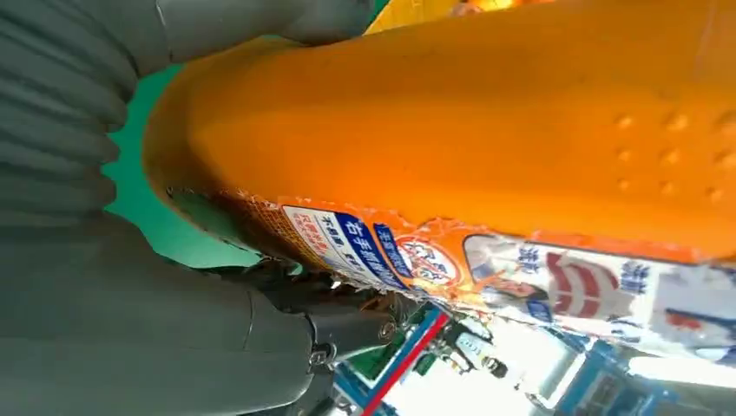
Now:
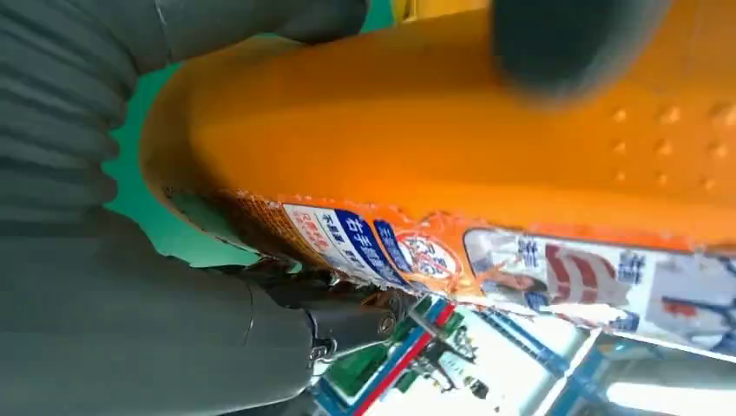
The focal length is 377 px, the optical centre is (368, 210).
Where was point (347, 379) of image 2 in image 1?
[367, 363]
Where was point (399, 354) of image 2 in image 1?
[417, 337]
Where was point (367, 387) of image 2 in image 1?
[387, 371]
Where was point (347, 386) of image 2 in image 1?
[367, 370]
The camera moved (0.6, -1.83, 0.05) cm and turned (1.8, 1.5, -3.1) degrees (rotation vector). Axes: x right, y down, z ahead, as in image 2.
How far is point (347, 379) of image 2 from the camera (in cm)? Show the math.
In image 1: (367, 363)
Lens distortion: small
Corrected for the turn = (367, 363) rotated by (-1.8, -1.5, 3.1) degrees = (348, 377)
Disparity in y = 377 - 379 = -2 px, too small to triangulate
Depth: about 229.9 cm
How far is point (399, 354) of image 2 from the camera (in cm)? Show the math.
In image 1: (417, 337)
Lens distortion: small
Corrected for the turn = (417, 337) rotated by (-1.8, -1.5, 3.1) degrees = (400, 352)
Disparity in y = 352 - 354 = -2 px, too small to triangulate
Depth: about 229.4 cm
